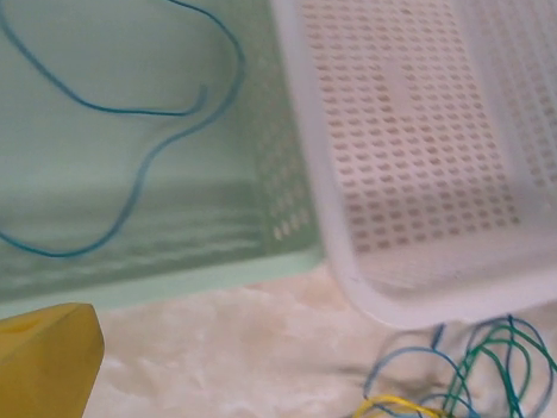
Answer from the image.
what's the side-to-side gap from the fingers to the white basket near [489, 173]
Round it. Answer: Right 5 inches.
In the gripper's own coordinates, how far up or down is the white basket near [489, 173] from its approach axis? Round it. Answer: Down 4 inches.
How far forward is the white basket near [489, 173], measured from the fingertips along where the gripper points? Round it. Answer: About 11 inches.
